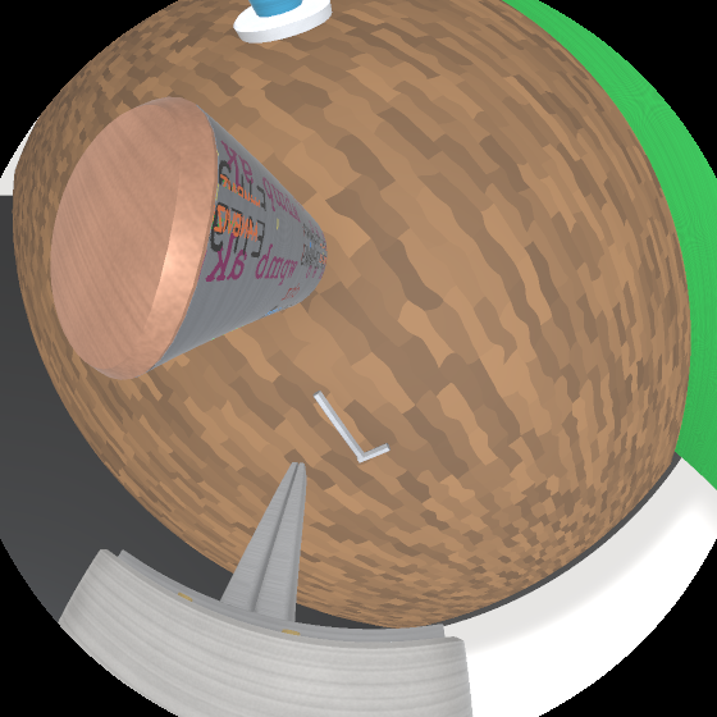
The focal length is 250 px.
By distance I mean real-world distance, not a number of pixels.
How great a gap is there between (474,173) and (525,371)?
5.69 inches

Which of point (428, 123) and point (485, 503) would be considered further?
point (485, 503)

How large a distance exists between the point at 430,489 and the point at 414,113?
0.294 metres

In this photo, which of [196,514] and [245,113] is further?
[196,514]

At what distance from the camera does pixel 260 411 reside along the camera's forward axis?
0.174 m

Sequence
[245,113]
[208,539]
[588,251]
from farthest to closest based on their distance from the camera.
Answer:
[208,539] > [588,251] > [245,113]

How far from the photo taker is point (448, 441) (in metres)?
0.177

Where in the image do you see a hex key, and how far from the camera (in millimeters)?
[346, 432], 171 millimeters

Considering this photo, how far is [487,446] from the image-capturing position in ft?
0.585

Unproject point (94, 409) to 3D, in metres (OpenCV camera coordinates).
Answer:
(-0.354, 0.068, 0.193)

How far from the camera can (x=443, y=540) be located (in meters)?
0.224

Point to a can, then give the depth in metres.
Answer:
[173, 241], 0.027 metres

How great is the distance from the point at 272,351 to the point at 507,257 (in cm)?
16.9

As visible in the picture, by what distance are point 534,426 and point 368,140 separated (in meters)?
0.251

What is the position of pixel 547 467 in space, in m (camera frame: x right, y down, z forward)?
(0.195, 0.113, 0.188)

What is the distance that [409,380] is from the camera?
0.162 meters

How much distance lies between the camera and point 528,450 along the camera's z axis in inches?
7.10

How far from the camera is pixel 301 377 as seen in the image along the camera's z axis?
0.539 feet

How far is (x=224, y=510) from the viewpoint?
221 millimetres
